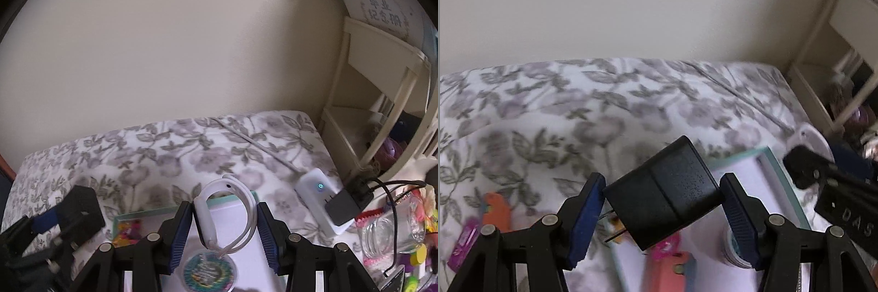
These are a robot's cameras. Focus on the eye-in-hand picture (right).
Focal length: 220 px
Operator: Is the black plug adapter at pixel [666, 196]'s width under 2.7cm? Return JSON.
Robot: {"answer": false}
Operator: Please compute the straight-line distance between the orange toy at pixel [495, 211] and the teal-rimmed white tray at pixel [777, 168]. In centimetres, please. Return JSON.
Robot: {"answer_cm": 35.4}
Operator: Between the black plug adapter at pixel [666, 196] and the pink toy car at pixel [672, 280], what's the distance? In centimetres, please. Return JSON.
Robot: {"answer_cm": 14.0}
